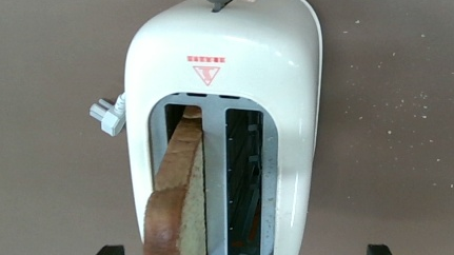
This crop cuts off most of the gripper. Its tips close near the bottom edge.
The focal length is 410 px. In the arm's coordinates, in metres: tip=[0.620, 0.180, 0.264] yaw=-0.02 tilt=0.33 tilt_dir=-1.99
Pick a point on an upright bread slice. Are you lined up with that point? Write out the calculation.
Upright bread slice: at (177, 232)
Where the gripper would land: (278, 131)
Offset right in the image ≈ -0.048 m
Offset up in the image ≈ -0.030 m
Image right, in the arm's axes = (cos(yaw), sin(yaw)) = (cos(-0.02), sin(-0.02)) = (1.000, -0.020)
Image up, in the arm's axes = (-sin(yaw), cos(yaw)) = (0.020, 1.000)
Move = offset right × image right + offset up × image up = -0.048 × (1.000, -0.020) + (-0.030) × (0.020, 1.000) = (-0.049, -0.029) m
Target = tip + move = (0.620, 0.180) + (-0.049, -0.029) = (0.571, 0.151) m
Distance to move = √((-0.049)² + (-0.029)²) = 0.057 m
Lined up (within 0.02 m)? 0.057 ≥ 0.02, so no
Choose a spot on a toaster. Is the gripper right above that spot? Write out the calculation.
Toaster: at (291, 95)
Where the gripper would land: (278, 131)
Offset right in the image ≈ 0.008 m
Offset up in the image ≈ 0.025 m
Image right, in the arm's axes = (cos(yaw), sin(yaw)) = (cos(-0.02), sin(-0.02)) = (1.000, -0.020)
Image up, in the arm's axes = (-sin(yaw), cos(yaw)) = (0.020, 1.000)
Move = offset right × image right + offset up × image up = 0.008 × (1.000, -0.020) + 0.025 × (0.020, 1.000) = (0.009, 0.025) m
Target = tip + move = (0.620, 0.180) + (0.009, 0.025) = (0.629, 0.205) m
Distance to move = √(0.009² + 0.025²) = 0.027 m
Lined up (within 0.02 m)? 0.027 ≥ 0.02, so no
